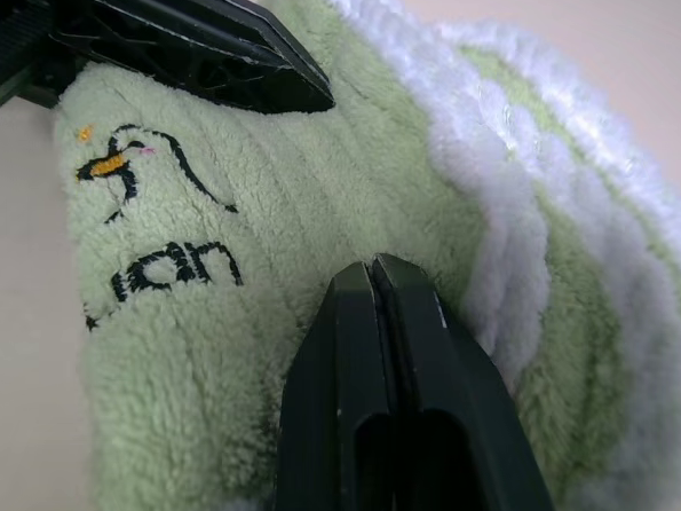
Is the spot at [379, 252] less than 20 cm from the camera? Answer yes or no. yes
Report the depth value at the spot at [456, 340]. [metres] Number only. 0.067
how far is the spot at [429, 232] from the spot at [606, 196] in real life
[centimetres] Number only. 3.5
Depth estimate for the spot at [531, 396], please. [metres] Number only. 0.071
